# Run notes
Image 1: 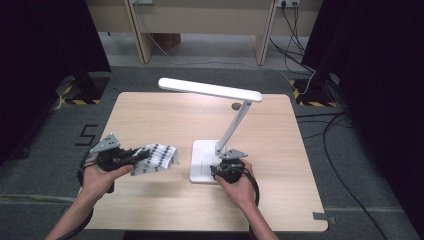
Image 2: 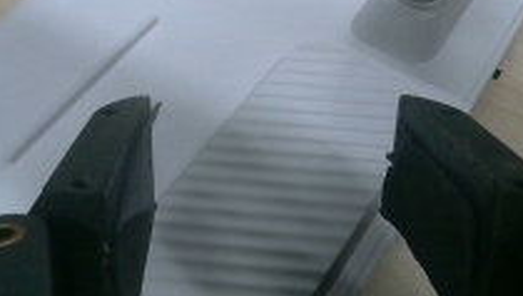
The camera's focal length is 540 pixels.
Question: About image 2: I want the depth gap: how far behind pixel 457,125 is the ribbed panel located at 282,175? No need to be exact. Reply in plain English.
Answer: by 0.04 meters

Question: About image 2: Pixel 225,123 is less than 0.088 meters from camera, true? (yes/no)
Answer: No

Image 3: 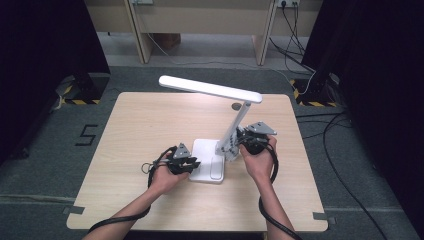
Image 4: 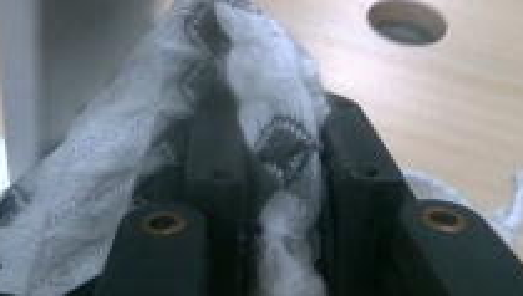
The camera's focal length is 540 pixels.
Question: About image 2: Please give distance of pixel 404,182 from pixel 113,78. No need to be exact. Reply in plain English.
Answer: Looks like 0.08 meters.

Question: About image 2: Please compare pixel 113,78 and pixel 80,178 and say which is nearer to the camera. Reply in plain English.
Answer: Pixel 80,178 is nearer.

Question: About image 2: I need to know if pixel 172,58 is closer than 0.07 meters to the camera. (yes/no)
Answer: No

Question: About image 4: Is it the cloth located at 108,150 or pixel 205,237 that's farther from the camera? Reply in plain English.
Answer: The cloth located at 108,150 lies farther out.

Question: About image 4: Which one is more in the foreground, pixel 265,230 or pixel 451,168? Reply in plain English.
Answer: Looks like pixel 265,230.

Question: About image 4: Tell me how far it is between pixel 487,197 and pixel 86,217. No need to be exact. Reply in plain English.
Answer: approx 0.22 meters

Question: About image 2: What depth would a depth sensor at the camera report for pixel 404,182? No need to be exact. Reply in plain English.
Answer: It's roughly 0.09 meters from the lens.

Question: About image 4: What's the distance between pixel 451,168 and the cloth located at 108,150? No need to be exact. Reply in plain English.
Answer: About 0.21 meters apart.

